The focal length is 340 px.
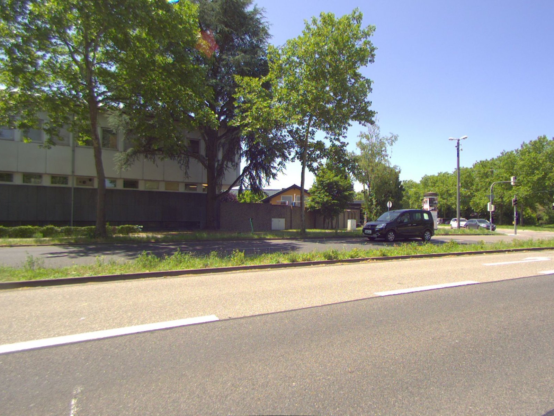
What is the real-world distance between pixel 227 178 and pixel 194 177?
2803 mm

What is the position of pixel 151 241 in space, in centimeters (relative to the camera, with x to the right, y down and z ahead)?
(-566, 144, 1553)

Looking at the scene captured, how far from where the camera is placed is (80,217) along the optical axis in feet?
79.8

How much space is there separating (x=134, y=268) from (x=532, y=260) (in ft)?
38.7

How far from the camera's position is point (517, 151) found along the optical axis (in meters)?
63.5

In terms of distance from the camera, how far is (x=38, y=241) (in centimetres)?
1391

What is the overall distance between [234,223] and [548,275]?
2402 centimetres

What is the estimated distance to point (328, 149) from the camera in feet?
69.9

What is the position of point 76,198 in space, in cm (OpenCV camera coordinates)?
(-1406, -63, 2413)

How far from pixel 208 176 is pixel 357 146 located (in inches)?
958

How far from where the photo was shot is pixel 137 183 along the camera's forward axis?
26.1 metres

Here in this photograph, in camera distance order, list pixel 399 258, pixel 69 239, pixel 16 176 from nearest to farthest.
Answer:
1. pixel 399 258
2. pixel 69 239
3. pixel 16 176

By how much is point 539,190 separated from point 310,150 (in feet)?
198

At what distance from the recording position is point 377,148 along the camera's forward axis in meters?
43.4

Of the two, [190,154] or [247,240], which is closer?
[247,240]

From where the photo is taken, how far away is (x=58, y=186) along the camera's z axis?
2370 cm

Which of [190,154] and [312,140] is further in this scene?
[190,154]

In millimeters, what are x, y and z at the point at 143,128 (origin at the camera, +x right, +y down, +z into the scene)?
(-7205, -4152, 18610)

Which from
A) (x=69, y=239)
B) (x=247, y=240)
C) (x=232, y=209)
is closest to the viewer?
(x=69, y=239)

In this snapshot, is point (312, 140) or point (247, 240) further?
point (312, 140)

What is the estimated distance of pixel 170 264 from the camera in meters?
8.32

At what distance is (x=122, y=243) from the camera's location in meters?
14.3

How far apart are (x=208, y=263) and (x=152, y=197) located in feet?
64.0
